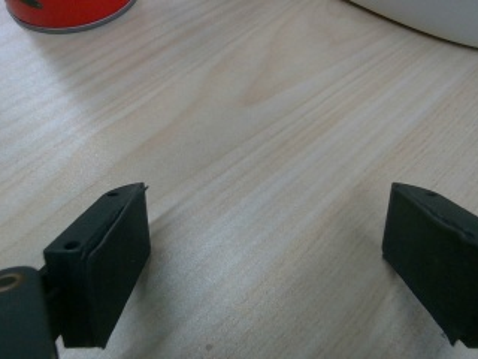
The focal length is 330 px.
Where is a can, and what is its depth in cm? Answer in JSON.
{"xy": [67, 14], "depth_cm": 15.0}
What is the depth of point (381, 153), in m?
0.126
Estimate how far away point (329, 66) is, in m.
0.148
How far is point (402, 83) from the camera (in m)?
0.144
